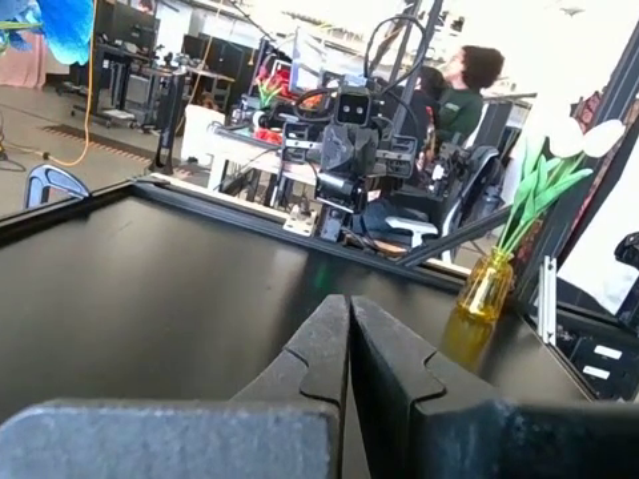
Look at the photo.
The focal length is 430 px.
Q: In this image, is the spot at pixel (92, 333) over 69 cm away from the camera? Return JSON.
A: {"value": false}
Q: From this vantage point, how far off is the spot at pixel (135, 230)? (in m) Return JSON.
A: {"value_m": 0.613}
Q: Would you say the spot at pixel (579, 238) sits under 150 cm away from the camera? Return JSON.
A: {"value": false}
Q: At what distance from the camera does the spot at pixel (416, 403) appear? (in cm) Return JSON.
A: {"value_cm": 5.9}
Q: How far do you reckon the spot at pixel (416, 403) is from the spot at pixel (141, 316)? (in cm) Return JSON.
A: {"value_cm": 41.4}
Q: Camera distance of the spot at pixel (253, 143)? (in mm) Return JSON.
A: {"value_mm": 1781}
